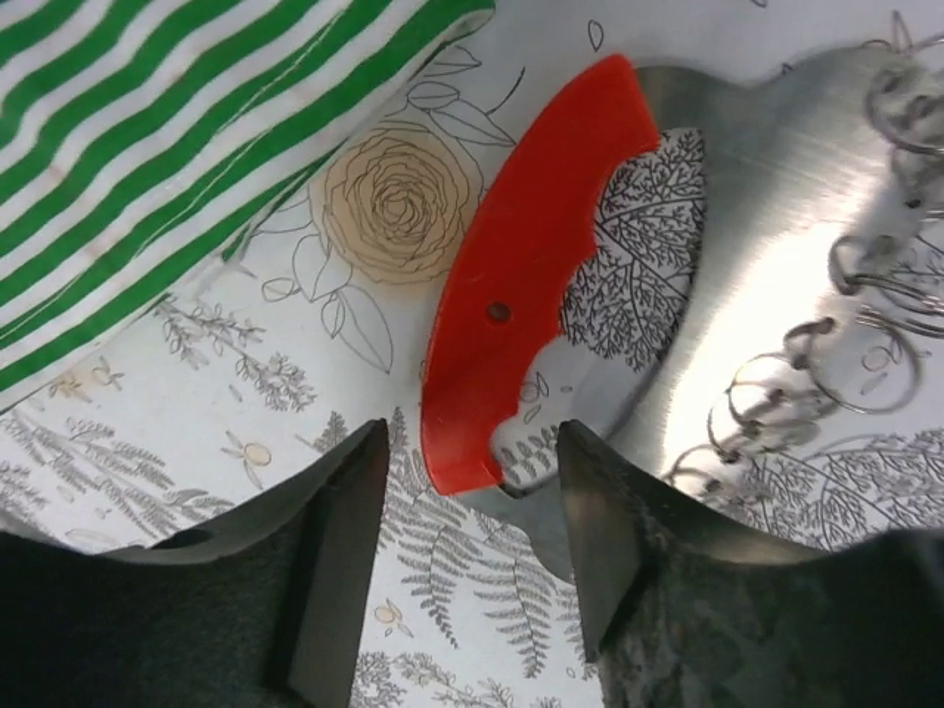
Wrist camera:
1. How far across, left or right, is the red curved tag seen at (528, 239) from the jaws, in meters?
Right: 0.012 meters
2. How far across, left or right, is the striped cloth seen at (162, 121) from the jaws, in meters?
Left: 0.065 meters
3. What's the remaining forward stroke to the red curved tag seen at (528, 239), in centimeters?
Roughly 2.2 centimeters
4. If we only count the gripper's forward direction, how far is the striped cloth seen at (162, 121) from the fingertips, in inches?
Roughly 1.3 inches
